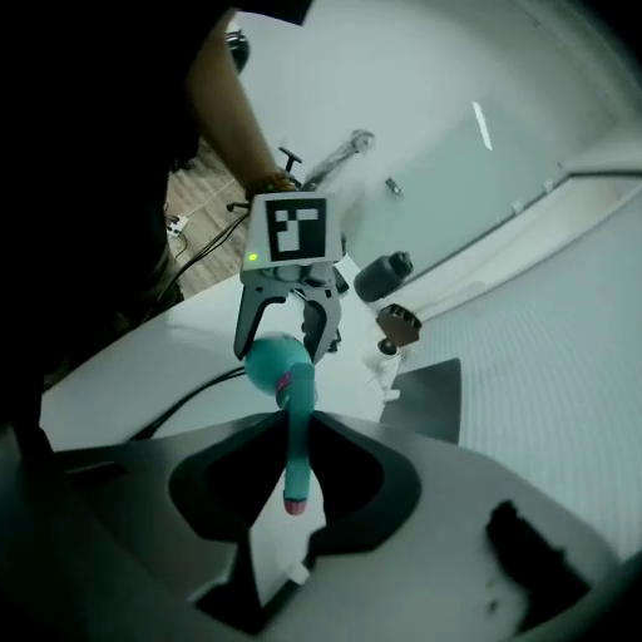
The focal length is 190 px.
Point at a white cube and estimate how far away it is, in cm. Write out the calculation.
Location: (297, 232)
Opposite edges: (285, 191), (292, 265)
Size in pixels = √((292 − 285)² + (265 − 191)²) = 74 px
Actual size ≈ 6.6 cm
Depth = focal length × actual size ÷ size in pixels = 190 × 6.6 ÷ 74 = 16.9 cm
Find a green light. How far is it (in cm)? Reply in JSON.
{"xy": [253, 257], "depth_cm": 16.6}
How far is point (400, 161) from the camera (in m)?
1.20
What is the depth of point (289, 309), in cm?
54.4
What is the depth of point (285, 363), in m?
0.21
